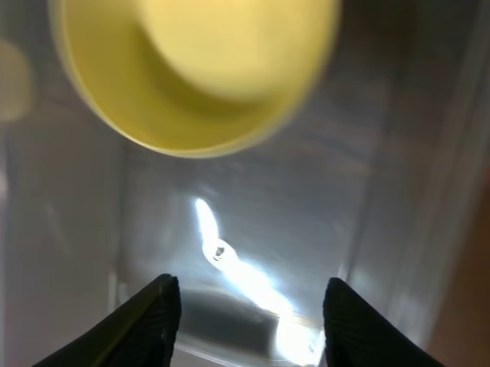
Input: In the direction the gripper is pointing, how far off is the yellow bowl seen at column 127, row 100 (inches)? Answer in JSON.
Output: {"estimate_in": 3.3}
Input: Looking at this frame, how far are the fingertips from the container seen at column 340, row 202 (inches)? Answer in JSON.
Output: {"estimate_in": 4.5}
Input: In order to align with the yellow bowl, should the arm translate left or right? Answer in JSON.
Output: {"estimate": "left"}
